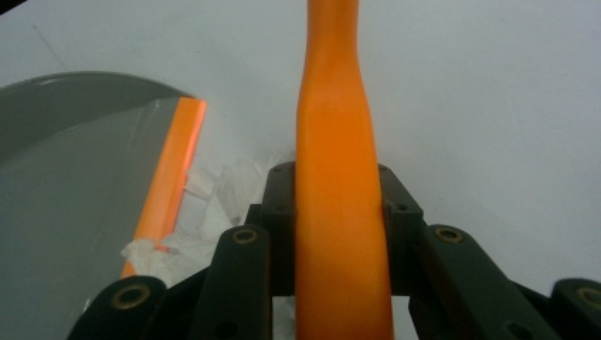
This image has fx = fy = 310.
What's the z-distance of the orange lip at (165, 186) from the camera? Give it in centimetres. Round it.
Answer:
It's roughly 18cm from the lens.
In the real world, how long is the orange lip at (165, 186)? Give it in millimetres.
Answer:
91mm end to end.
